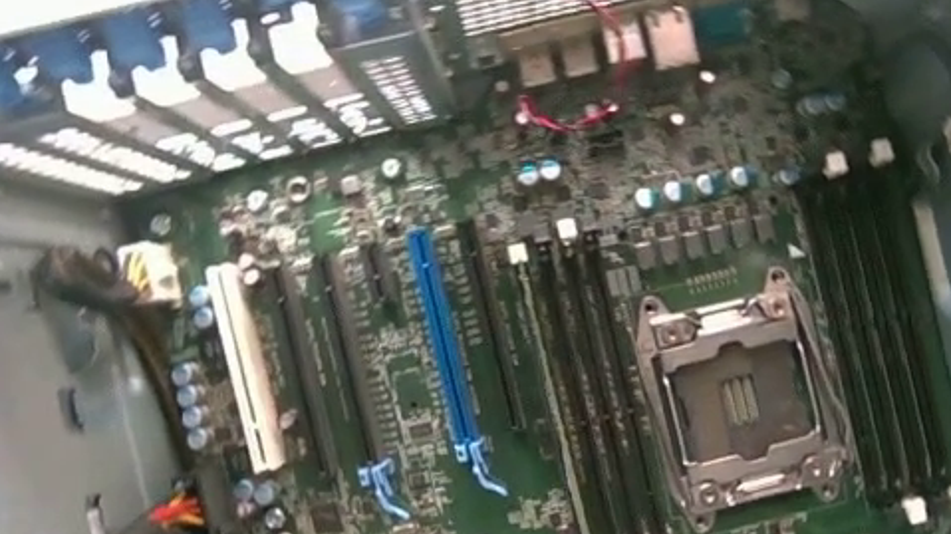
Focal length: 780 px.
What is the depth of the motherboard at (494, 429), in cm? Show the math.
Physical size ≈ 31.1 cm
Edges: (228, 500), (932, 314)
Size in pixels = sqrt((932 - 228)^2 + (500 - 314)^2) = 728 px
Distance = focal length * physical size / size in pixels = 780 * 31.1 / 728 = 33.3 cm
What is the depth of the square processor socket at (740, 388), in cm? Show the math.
Physical size ≈ 8.4 cm
Edges: (720, 304), (767, 496)
Size in pixels = sqrt((767 - 720)^2 + (496 - 304)^2) = 198 px
Distance = focal length * physical size / size in pixels = 780 * 8.4 / 198 = 33.1 cm
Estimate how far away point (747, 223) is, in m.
0.335
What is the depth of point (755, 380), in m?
0.334
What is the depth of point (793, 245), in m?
0.337
